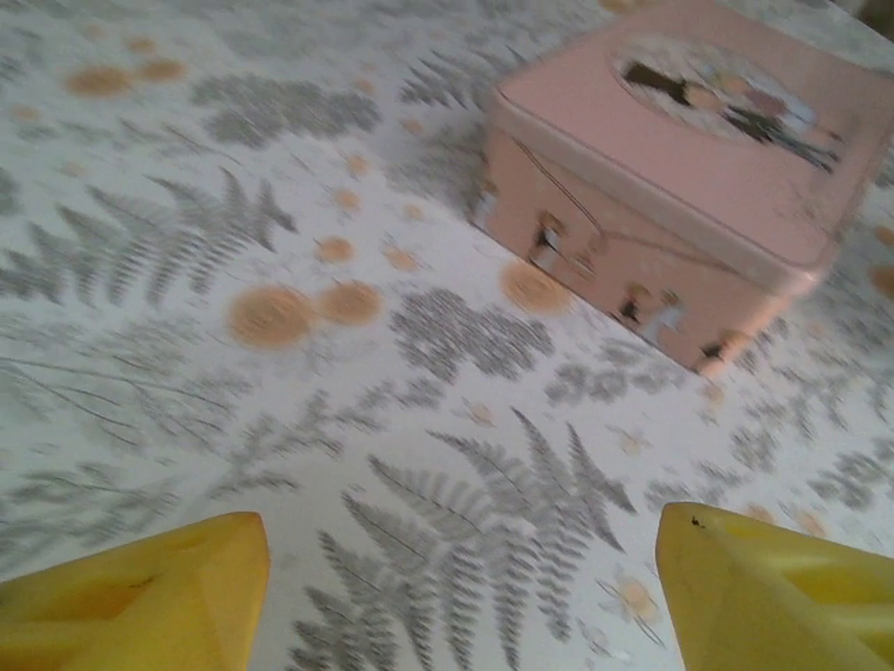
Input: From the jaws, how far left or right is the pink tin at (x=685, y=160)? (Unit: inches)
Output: Right: 4.3 in.
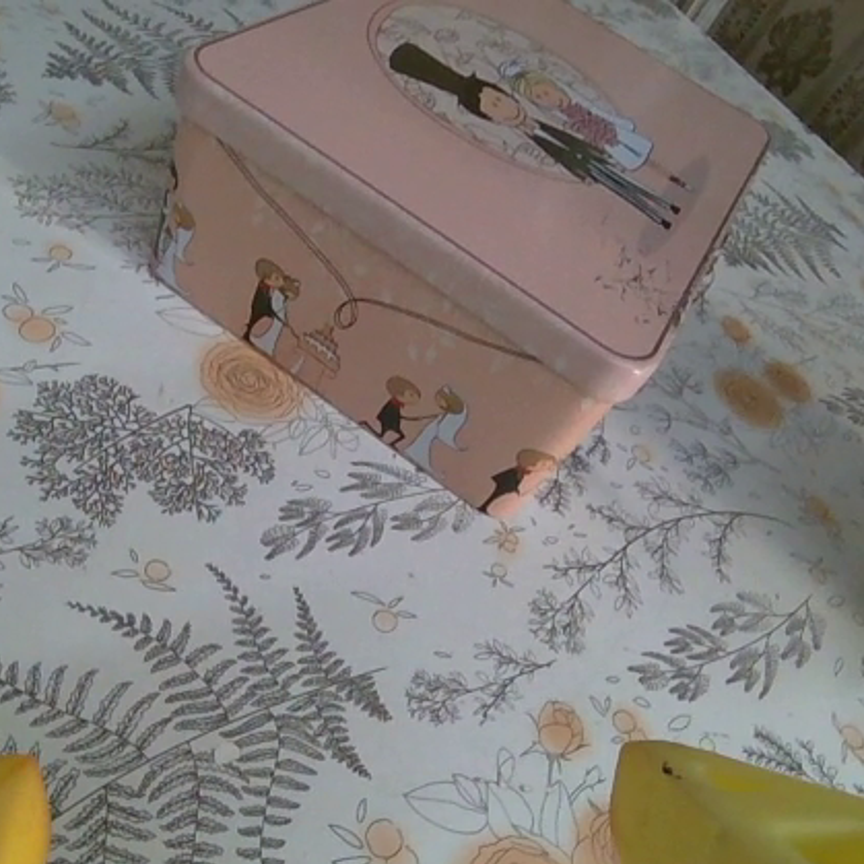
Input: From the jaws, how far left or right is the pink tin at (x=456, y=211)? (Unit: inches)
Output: Right: 1.6 in.
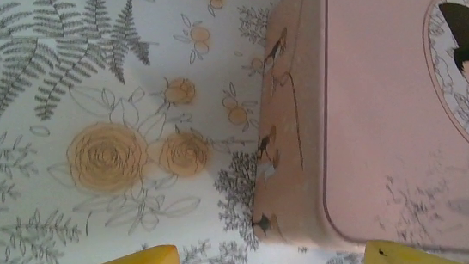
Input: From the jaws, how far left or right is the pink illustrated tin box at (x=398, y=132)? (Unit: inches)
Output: Right: 2.3 in.
